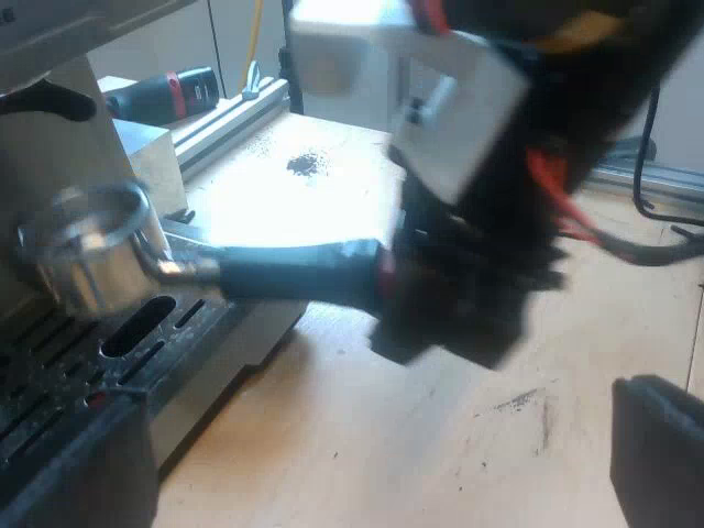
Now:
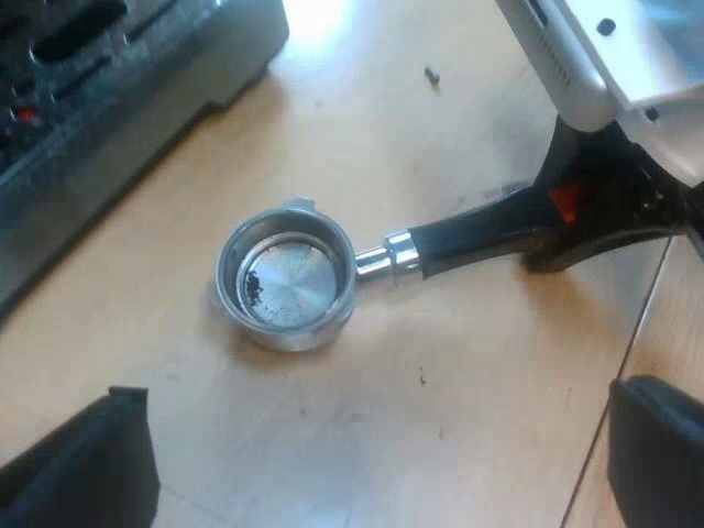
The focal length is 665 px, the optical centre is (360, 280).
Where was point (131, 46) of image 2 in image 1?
[179, 332]
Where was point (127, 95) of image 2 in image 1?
[176, 371]
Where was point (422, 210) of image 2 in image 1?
[443, 430]
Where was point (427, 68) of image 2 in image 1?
hidden
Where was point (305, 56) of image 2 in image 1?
[326, 314]
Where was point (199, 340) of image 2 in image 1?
out of view
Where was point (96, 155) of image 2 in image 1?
[152, 425]
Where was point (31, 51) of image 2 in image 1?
[100, 349]
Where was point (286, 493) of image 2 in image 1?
out of view
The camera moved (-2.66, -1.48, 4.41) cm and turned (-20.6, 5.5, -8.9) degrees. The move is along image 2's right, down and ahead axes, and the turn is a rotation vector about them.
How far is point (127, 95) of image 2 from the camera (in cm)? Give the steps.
Match in image 1: (176, 371)
Lens distortion: small
Without the rotation = (176, 371) rotated by (20.6, -5.5, 8.9) degrees = (106, 92)
Shift in x = 106 - 127 = -21 px
Pixels from centre = 106 - 360 = -254 px
Depth = (focal length * move right - pixels from centre * move ahead) / shift = (665 * (-2.66) - (-254) * 4.41) / (-21) = (-1768.9 - (-1120.14)) / (-21) = -648.76 / (-21) = 30.9 cm
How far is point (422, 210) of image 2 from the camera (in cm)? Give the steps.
Match in image 1: (443, 430)
Lens distortion: small
Without the rotation = (443, 430) rotated by (20.6, -5.5, 8.9) degrees = (372, 194)
Shift in x = 372 - 422 = -50 px
Pixels from centre = 372 - 360 = 12 px
Depth = (focal length * move right - pixels from centre * move ahead) / shift = (665 * (-2.66) - 12 * 4.41) / (-50) = (-1768.9 - 52.92) / (-50) = -1821.82 / (-50) = 36.4 cm
